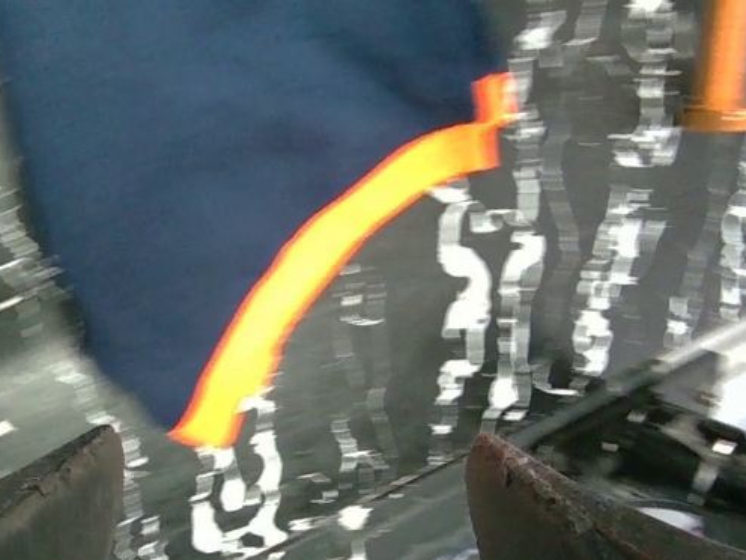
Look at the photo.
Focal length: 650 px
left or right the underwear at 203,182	left
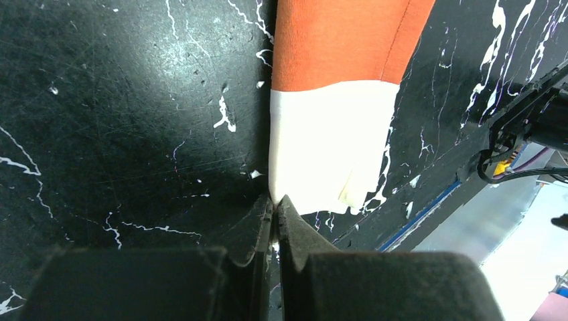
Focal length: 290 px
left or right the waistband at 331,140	right
